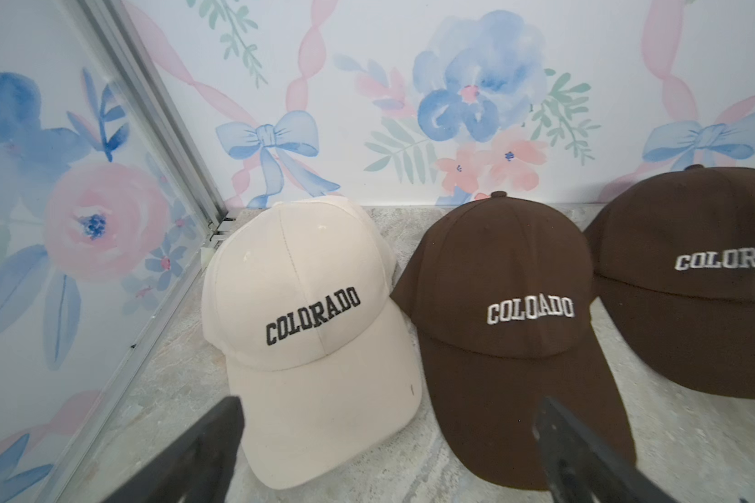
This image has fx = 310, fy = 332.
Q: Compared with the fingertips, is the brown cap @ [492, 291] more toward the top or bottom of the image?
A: The brown cap @ [492, 291] is closer to the top edge than the fingertips.
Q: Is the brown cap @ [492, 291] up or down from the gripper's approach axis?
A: It's down in the gripper's frame.
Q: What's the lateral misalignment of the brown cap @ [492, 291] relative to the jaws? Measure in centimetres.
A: Just about 8.5 centimetres right.
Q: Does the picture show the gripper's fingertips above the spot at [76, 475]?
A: Yes.
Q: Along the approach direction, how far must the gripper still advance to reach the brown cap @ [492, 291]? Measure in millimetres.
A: Looks like 145 millimetres.
